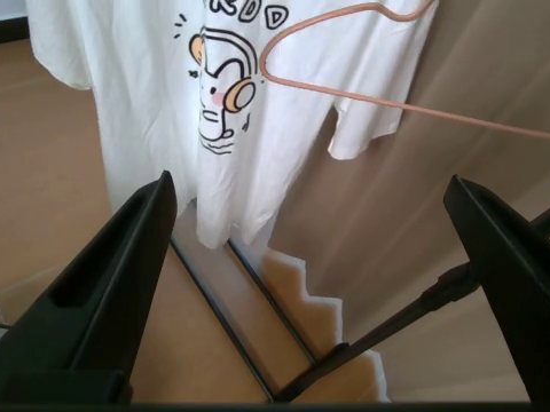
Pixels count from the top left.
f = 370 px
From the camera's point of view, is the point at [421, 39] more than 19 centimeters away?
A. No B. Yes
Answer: B
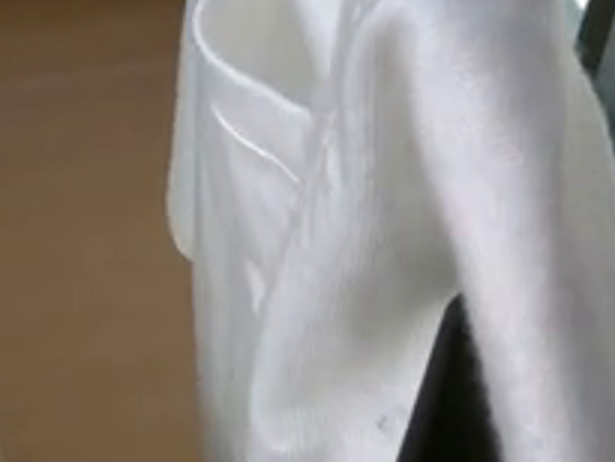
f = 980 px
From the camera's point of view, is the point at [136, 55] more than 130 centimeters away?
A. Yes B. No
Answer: A
